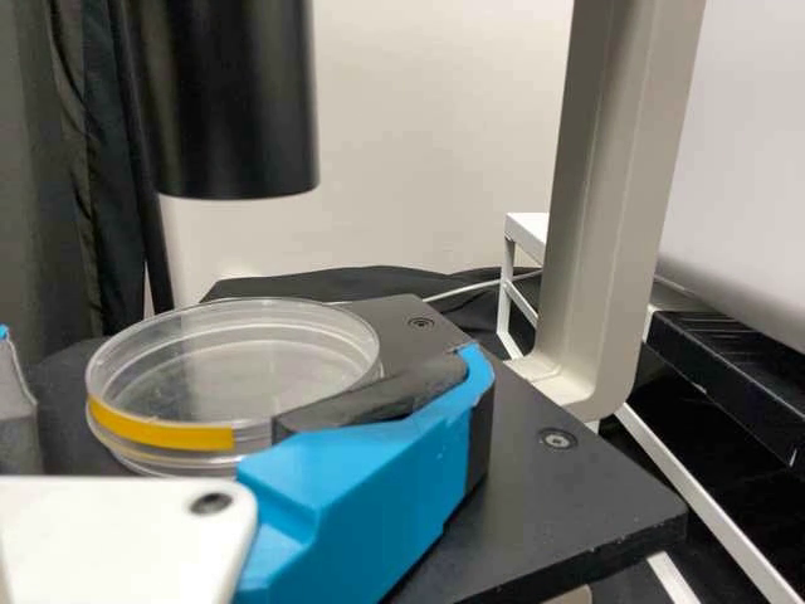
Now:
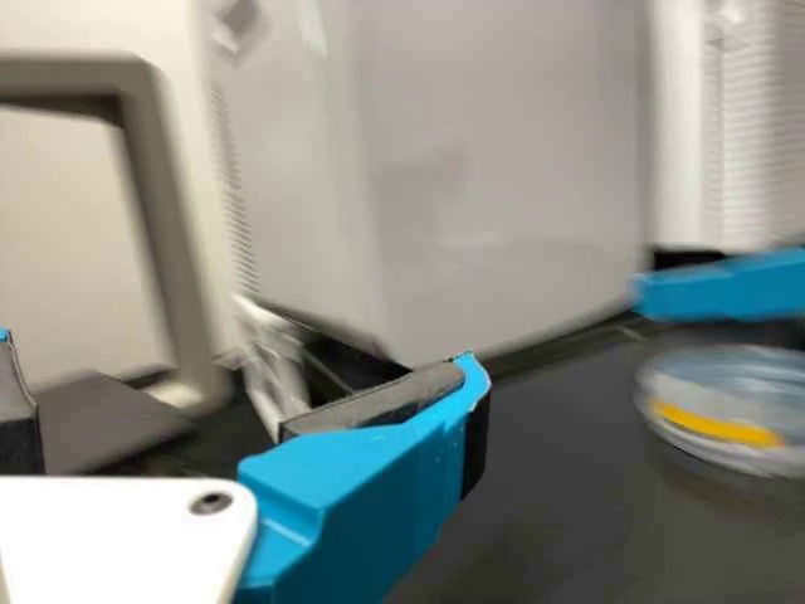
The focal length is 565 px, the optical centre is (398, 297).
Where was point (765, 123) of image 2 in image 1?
out of view
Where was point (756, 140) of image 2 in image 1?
out of view
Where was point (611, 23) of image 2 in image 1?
out of view
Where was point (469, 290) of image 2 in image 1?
out of view
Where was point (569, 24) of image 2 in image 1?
out of view
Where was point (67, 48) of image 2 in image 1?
out of view
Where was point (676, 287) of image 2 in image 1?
out of view
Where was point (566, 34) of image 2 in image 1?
out of view
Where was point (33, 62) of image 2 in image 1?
out of view
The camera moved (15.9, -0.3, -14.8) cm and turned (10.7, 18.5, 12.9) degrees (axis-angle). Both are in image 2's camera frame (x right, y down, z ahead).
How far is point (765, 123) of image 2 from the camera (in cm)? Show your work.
Match in image 1: out of view, so can't triangulate
Depth by eye: about 43.4 cm
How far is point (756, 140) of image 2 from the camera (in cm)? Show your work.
Match in image 1: out of view, so can't triangulate
Depth by eye: about 43.6 cm
